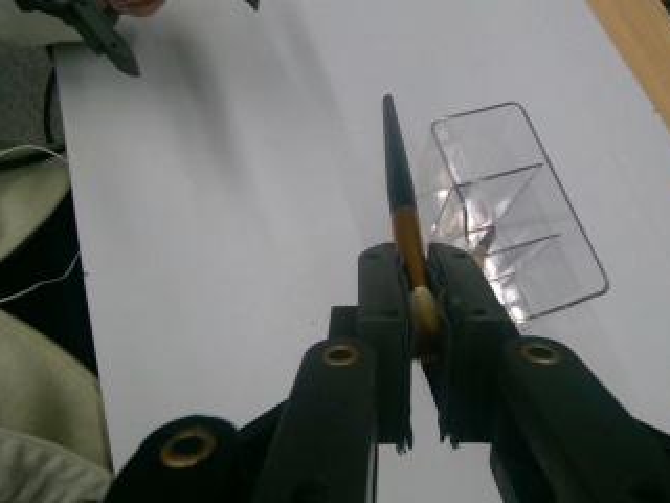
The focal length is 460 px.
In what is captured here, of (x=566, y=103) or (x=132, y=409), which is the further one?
(x=566, y=103)

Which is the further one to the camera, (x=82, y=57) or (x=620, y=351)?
(x=82, y=57)

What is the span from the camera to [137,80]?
405mm

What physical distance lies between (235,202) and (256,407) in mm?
156

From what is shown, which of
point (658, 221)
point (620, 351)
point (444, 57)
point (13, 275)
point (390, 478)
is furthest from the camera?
point (444, 57)

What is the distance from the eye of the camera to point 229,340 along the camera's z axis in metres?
0.330

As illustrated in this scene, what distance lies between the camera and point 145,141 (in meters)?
0.385

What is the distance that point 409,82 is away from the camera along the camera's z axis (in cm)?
40.3

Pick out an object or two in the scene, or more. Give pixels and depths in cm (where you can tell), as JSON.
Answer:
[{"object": "pen", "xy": [400, 177]}, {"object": "holder", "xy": [530, 223], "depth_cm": 29.3}]

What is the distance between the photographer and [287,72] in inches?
16.05

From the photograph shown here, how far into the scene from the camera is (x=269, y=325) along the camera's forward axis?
1.093 ft

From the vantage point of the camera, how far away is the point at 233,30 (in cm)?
42.3

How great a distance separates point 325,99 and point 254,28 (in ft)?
0.333

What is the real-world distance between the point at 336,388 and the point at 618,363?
1.097 feet

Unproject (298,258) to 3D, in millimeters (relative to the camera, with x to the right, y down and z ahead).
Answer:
(-27, 6, 350)

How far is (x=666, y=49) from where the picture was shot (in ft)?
1.434

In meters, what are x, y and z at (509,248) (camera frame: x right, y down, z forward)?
(0.106, -0.002, 0.269)

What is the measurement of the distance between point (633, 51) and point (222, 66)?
15.90 inches
